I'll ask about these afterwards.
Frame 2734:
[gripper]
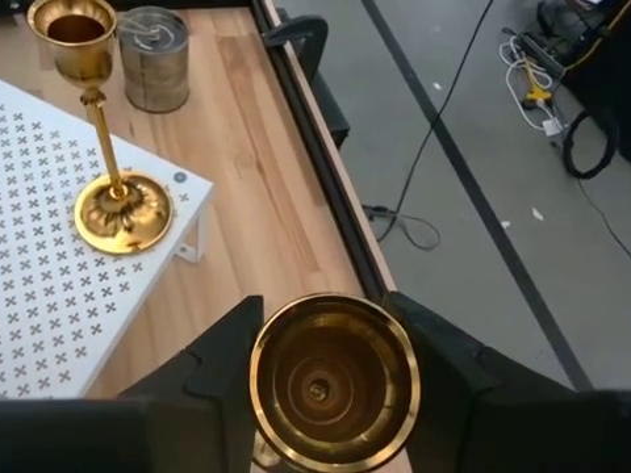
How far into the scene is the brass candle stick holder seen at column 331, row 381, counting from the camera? approx. 0.09 m
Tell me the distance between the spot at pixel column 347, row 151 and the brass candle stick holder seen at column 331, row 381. approx. 1.66 m
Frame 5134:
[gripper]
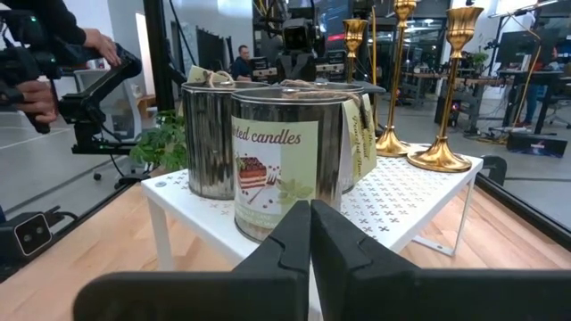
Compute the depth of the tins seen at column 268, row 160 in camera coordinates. approx. 0.16 m
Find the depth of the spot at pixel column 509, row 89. approx. 3.99 m
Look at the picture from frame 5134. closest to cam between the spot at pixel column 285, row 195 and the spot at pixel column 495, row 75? the spot at pixel column 285, row 195
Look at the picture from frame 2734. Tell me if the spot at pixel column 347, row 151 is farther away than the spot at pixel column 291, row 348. yes
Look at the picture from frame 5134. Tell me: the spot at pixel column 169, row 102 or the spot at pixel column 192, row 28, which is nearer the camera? the spot at pixel column 169, row 102
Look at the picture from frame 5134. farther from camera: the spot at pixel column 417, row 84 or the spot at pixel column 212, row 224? the spot at pixel column 417, row 84
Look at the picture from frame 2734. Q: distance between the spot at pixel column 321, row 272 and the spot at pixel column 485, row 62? approx. 2.12 m
